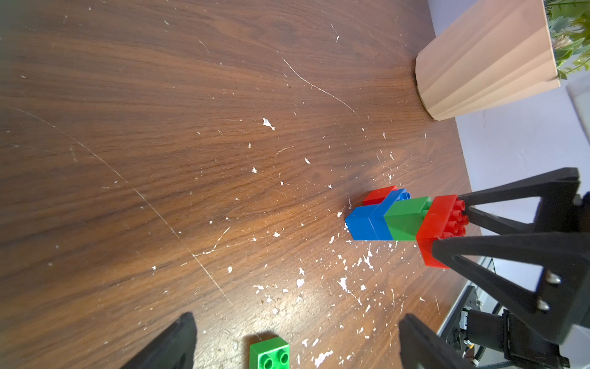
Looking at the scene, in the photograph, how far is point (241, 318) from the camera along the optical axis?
0.615 ft

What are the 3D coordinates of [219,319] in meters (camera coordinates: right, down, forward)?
(-0.065, 0.099, 0.177)

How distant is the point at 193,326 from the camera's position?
9.0cm

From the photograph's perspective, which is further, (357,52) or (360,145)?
(357,52)

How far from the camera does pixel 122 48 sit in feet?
0.528

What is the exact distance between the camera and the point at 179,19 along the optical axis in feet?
0.618

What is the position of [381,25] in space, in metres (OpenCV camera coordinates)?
(0.165, -0.304, 0.397)

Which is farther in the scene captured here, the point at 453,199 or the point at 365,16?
the point at 365,16

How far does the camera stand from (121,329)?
0.141 meters

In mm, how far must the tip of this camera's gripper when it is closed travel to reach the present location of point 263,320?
124

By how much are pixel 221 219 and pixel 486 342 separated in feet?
1.672

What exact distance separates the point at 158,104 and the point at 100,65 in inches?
1.60

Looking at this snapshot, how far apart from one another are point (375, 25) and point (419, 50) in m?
0.172

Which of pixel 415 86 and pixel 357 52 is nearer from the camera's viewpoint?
pixel 357 52

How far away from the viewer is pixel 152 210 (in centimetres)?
15.9

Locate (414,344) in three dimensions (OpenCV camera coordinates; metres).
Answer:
(0.046, 0.053, 0.079)

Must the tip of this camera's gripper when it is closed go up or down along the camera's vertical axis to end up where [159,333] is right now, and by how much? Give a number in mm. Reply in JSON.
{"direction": "down", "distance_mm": 45}

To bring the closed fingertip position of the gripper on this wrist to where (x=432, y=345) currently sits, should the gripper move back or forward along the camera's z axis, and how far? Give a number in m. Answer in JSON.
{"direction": "back", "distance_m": 0.024}

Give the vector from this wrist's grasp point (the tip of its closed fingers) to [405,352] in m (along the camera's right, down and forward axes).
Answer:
(0.046, 0.011, -0.009)

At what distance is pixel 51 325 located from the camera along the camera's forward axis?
0.124m

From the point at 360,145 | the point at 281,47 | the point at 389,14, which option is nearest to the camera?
the point at 281,47

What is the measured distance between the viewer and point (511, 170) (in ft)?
1.767

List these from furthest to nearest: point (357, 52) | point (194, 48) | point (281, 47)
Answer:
point (357, 52) → point (281, 47) → point (194, 48)

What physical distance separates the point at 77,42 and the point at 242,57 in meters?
0.128

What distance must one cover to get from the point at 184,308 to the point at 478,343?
1.700 feet

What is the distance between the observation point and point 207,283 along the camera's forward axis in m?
0.175

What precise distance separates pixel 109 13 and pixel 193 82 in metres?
0.068
